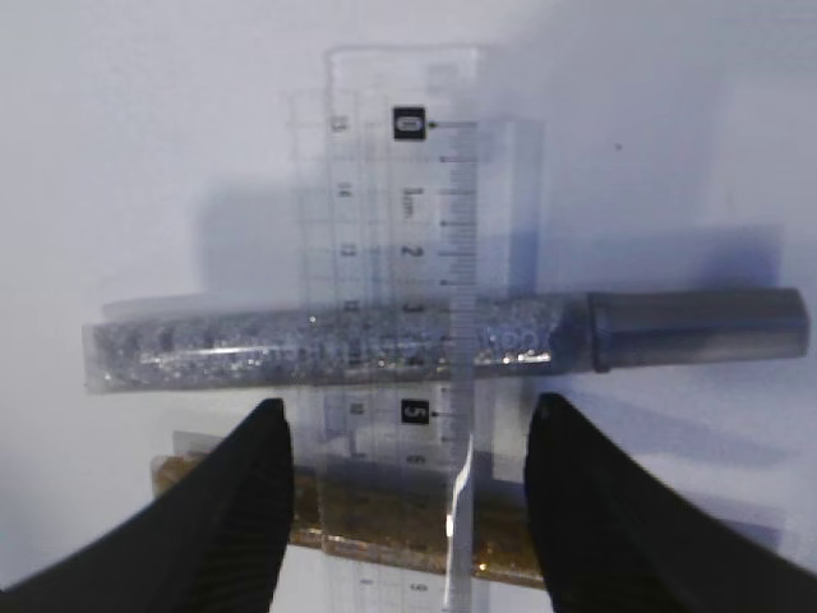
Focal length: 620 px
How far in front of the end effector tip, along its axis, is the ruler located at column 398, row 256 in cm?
0.6 cm along the approach axis.

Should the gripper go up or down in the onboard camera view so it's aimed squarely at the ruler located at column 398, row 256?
The answer is up.

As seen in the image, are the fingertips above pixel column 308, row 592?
Yes.

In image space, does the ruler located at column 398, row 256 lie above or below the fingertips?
In the photo, the ruler located at column 398, row 256 is above the fingertips.

